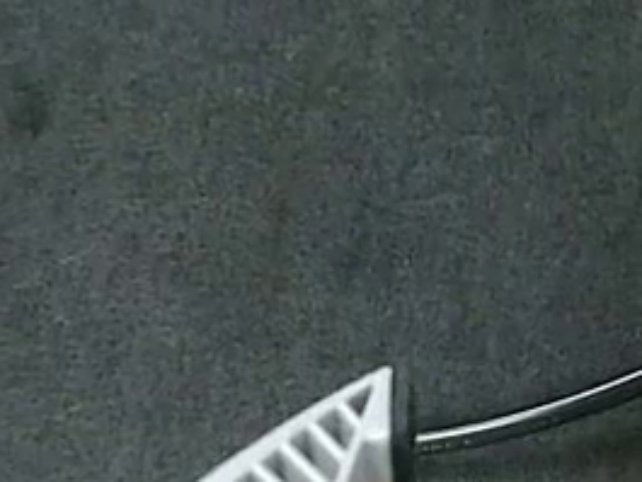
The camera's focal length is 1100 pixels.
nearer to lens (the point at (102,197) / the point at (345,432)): the point at (345,432)
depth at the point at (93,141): 219 mm
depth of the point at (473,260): 205 mm
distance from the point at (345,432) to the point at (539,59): 115 mm
